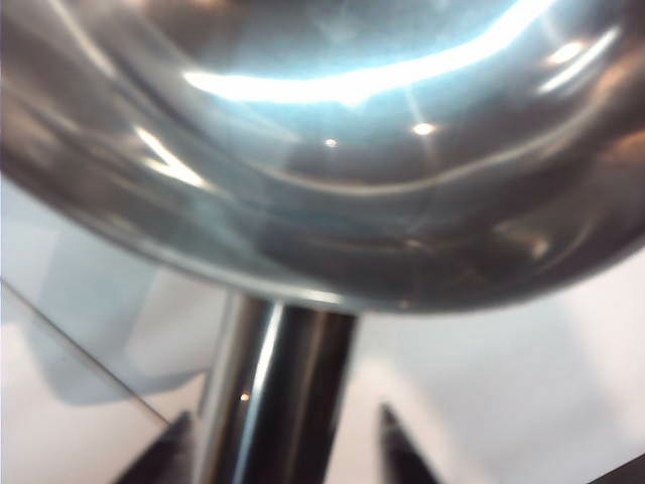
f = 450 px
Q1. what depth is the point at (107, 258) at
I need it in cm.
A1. 10.6 cm.

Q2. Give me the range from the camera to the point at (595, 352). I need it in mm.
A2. 155 mm.

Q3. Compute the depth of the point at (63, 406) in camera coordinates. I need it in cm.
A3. 12.3 cm.

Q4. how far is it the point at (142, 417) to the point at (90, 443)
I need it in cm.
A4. 1.7 cm.

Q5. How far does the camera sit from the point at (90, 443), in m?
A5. 0.130 m.

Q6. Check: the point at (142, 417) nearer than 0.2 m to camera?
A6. Yep.

